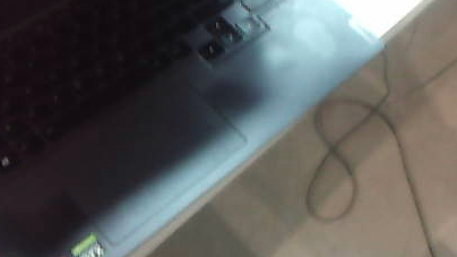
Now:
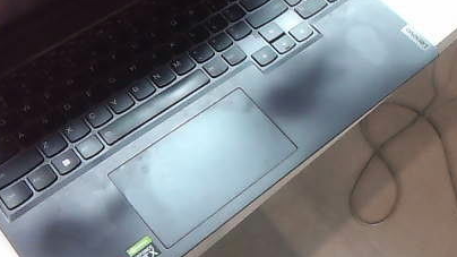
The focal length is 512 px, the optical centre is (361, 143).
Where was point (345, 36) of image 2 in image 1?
[293, 29]
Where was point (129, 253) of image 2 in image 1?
[74, 252]
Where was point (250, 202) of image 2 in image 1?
[200, 194]
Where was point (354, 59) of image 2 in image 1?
[301, 51]
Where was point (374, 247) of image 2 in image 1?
[333, 244]
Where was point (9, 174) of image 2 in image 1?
out of view
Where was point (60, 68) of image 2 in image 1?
out of view
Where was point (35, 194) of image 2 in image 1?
out of view
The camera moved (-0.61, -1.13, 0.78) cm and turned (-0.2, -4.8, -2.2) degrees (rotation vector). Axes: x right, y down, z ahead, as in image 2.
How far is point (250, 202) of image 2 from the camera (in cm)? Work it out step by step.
In image 1: (200, 194)
Lens distortion: small
Without the rotation = (200, 194) rotated by (0.2, 4.8, 2.2) degrees = (244, 186)
Shift in y = 186 − 202 = -16 px
Pixels from centre = 186 − 143 = 43 px
Depth = (focal length × move down − pixels from centre × move ahead) / shift = (512 × (-1.13) − 43 × 0.78) / (-16) = (-578.56 − 33.54) / (-16) = -612.1 / (-16) = 38.3 cm
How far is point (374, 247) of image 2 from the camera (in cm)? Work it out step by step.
In image 1: (333, 244)
Lens distortion: small
Without the rotation = (333, 244) rotated by (0.2, 4.8, 2.2) degrees = (372, 242)
Shift in y = 242 − 247 = -5 px, too small to triangulate
Depth by eye ≈ 115.5 cm
